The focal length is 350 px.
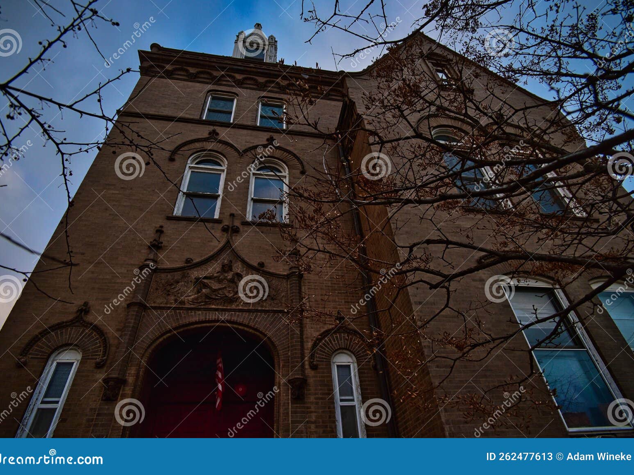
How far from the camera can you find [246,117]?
11.8 meters

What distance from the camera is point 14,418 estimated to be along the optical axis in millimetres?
5340

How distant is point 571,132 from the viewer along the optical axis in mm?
5814

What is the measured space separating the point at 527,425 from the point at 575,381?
1.60m

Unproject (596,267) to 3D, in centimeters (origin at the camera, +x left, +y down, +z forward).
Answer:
(-328, 35, 414)

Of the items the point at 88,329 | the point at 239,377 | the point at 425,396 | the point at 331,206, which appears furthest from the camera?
the point at 331,206

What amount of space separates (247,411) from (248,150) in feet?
22.7

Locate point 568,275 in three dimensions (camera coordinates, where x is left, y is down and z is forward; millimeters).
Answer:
(-4994, 760, 6971)

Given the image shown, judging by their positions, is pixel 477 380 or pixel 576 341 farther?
pixel 576 341

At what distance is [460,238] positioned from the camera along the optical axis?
287 inches

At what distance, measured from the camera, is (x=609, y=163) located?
4553 millimetres

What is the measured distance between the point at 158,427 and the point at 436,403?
5249mm

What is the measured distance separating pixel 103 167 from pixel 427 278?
8357 millimetres

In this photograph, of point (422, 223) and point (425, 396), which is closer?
point (425, 396)

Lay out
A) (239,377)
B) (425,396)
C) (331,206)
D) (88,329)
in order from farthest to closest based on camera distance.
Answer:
(331,206) → (239,377) → (88,329) → (425,396)

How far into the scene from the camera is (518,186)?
4264mm

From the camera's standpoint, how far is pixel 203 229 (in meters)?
8.16

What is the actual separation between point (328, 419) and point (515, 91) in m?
12.1

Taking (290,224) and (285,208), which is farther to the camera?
(285,208)

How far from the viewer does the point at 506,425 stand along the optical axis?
5.00 meters

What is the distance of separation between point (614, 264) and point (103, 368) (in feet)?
25.5

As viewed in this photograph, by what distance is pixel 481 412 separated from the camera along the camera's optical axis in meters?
4.54

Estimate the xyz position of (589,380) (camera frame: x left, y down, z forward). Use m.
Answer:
(-4.67, 2.46, 6.03)
